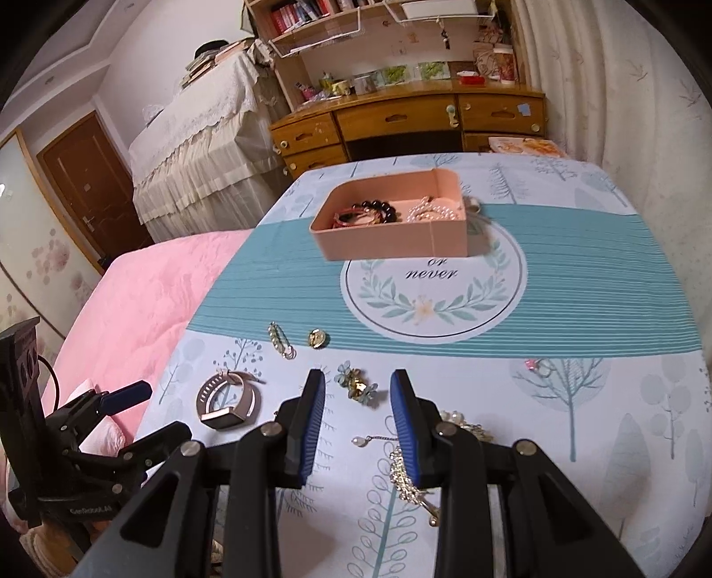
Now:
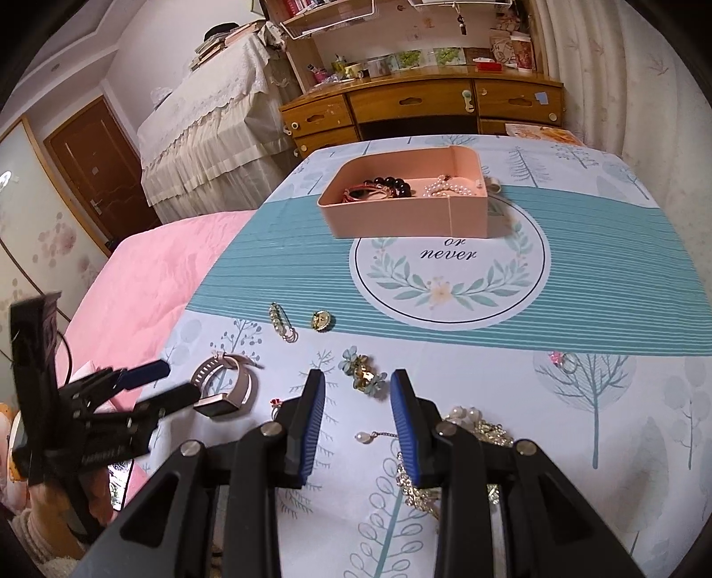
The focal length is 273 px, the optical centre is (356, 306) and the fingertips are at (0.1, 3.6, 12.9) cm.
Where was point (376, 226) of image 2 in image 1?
[364, 249]
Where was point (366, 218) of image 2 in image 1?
[355, 242]
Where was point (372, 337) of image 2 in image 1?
[363, 352]
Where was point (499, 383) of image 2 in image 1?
[479, 389]
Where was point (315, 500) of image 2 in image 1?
[318, 500]
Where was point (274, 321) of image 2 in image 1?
[273, 340]
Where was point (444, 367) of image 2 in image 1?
[429, 377]
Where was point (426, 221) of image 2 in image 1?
[410, 243]
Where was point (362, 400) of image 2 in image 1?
[356, 408]
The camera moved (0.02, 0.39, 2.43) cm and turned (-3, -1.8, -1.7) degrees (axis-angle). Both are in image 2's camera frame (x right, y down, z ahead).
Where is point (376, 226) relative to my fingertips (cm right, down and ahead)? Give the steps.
Match in image 1: (364, 249)
Lens distortion: small
Corrected for the turn = (364, 249) rotated by (3, 1.8, 1.7) degrees = (375, 234)
Shift in y = 234 - 226 = 8 px, too small to triangulate
Depth: about 27.4 cm
Right of the camera: about 2.0 cm
Down from the camera: about -8.3 cm
From the fingertips = (right, down, depth) - fingertips = (2.0, -8.3, 27.4) - (0.1, 3.6, 12.9) = (1.9, -11.9, 14.5) cm
Between the fingers? no
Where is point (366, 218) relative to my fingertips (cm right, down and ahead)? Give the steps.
Match in image 1: (355, 242)
Lens distortion: too large to triangulate
Depth: about 26.9 cm
Right of the camera: about 1.0 cm
Down from the camera: about -8.9 cm
From the fingertips = (right, down, depth) - fingertips = (1.0, -8.9, 26.9) - (0.1, 3.6, 12.9) = (0.9, -12.5, 14.0) cm
Between the fingers? no
